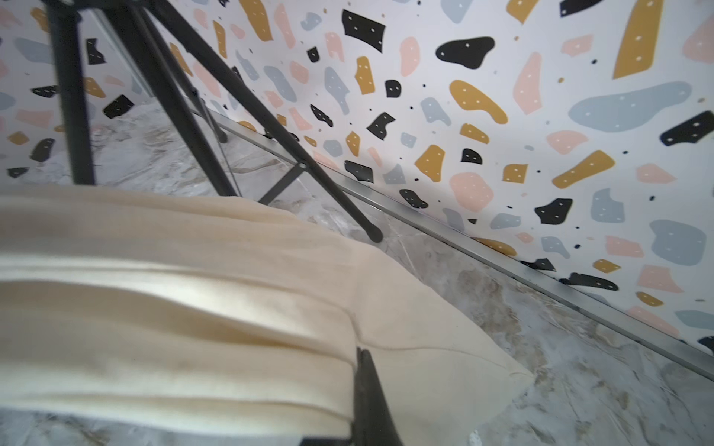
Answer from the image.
the tripod alignment move from the gripper's centerline	Left: 0.14 m / up: 0.13 m
fingertip approach distance the tripod	0.13 m
